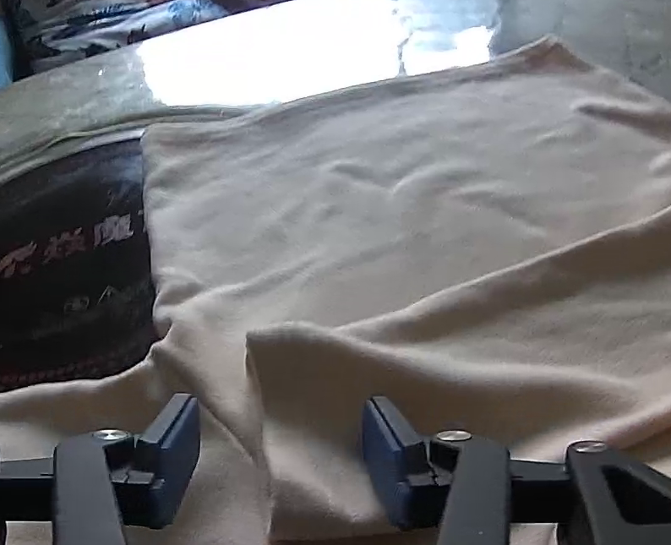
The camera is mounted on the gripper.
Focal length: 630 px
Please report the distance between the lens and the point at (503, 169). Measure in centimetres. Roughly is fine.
28cm

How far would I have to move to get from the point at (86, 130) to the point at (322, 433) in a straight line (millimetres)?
321mm

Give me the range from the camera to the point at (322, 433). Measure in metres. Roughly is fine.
0.17m

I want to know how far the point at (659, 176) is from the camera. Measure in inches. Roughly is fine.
10in

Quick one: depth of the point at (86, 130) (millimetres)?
405mm

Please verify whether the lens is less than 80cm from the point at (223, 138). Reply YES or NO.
YES

